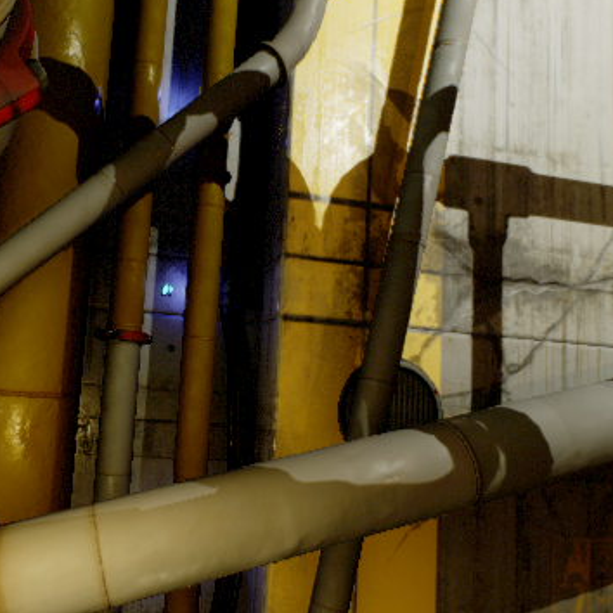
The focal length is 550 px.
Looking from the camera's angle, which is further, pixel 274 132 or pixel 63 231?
pixel 274 132

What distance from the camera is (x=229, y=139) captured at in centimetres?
465

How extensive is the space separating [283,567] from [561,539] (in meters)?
2.32

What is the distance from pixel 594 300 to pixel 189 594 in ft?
13.3

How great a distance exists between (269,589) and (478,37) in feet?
15.5

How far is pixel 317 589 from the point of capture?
3.58 metres

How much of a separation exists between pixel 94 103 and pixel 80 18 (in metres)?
0.55

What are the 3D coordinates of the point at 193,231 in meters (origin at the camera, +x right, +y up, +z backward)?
(-0.86, 0.55, -4.07)

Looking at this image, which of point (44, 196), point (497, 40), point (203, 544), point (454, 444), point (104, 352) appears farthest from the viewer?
point (497, 40)

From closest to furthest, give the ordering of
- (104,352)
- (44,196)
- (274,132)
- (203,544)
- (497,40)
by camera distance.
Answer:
(203,544) → (44,196) → (104,352) → (274,132) → (497,40)

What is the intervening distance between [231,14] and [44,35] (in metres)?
1.49

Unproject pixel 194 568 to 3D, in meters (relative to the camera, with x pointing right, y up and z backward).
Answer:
(-0.54, -1.25, -2.51)

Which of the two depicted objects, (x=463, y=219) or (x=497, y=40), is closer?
(x=463, y=219)

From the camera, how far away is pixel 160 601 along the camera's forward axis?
3.92 metres

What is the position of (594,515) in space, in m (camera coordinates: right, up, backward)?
(2.27, -1.70, -4.85)

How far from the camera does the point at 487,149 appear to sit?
498 cm

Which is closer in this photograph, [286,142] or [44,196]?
[44,196]

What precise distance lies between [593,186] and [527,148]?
2.28 ft

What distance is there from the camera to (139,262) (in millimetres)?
3836

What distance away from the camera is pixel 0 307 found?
319 centimetres

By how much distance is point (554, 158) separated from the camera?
5219mm

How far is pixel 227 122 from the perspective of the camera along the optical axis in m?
3.89

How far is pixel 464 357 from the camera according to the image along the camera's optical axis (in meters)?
4.63
